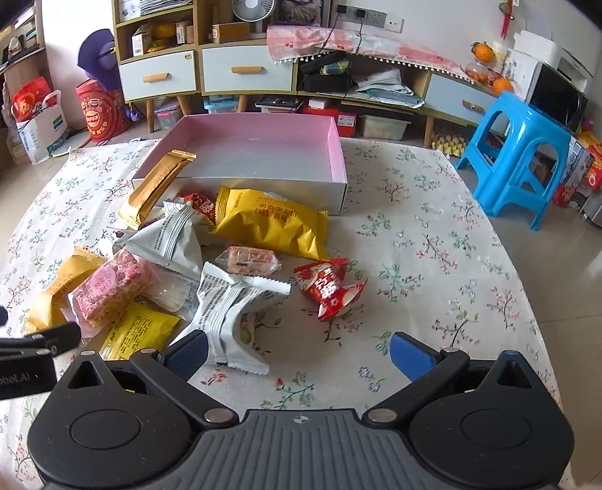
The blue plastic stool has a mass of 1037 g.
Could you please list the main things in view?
Wrapped snacks, an open box, a flowered tablecloth, a blue stool, drawers, a fan and a black gripper.
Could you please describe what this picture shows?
A black gripper with blue pads reaches toward a pile of wrapped snacks beside an open pink-lined box on a flowered tablecloth, with a cluttered room behind.
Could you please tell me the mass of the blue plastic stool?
1037 g
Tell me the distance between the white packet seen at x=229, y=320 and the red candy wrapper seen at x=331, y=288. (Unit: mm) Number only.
81
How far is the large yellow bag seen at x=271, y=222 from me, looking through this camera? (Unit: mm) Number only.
251
